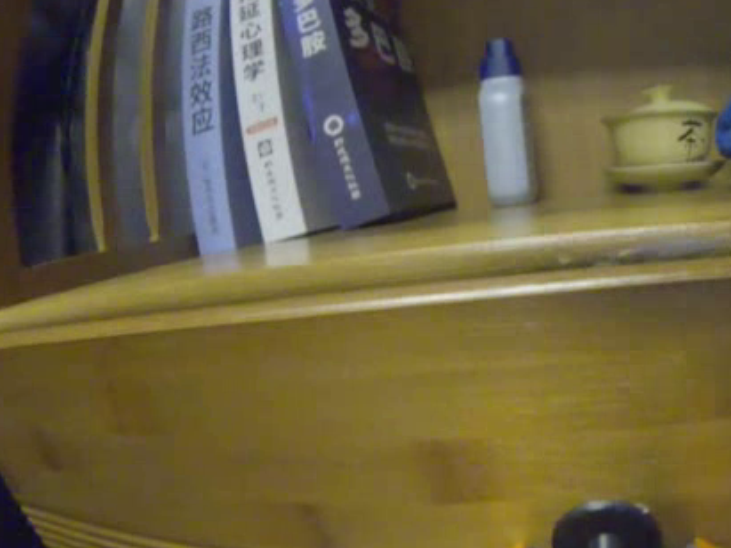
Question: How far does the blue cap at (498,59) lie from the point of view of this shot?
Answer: ~385 millimeters

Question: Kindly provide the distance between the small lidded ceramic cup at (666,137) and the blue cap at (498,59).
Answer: ~137 millimeters

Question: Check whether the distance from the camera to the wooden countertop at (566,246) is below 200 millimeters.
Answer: yep

